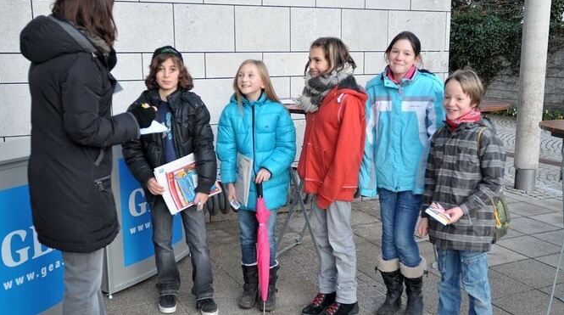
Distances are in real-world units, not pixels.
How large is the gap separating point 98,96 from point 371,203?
14.2 ft

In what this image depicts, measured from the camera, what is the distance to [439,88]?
322 cm

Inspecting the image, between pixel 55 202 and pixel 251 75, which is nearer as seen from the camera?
pixel 55 202

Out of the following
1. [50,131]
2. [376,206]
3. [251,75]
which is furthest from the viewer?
[376,206]

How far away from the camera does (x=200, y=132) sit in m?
3.35

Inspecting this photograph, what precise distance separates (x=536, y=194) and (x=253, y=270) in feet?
15.4

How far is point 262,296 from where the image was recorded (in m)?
3.41

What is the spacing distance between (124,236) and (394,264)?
1822mm

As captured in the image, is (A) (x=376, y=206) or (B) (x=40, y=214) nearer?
(B) (x=40, y=214)

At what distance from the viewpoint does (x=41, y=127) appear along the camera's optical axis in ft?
7.72

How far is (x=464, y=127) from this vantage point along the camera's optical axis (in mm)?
2790

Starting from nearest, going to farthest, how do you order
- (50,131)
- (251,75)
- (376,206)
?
(50,131) < (251,75) < (376,206)

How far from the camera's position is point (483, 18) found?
16.0m

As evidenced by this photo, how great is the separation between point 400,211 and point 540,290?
144 centimetres

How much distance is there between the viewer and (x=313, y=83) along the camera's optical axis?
3.27 m

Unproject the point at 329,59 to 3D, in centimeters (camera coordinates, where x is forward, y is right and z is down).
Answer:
(321, 28, -58)

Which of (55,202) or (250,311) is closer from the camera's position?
(55,202)

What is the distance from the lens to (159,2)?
4972mm

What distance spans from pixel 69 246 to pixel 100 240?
14 cm

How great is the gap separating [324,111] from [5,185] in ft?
5.82

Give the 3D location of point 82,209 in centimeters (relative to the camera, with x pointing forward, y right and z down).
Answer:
(238, -88, 23)

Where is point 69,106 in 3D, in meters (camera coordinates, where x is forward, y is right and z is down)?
(2.27, -0.89, -0.21)

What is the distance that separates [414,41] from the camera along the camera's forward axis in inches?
124
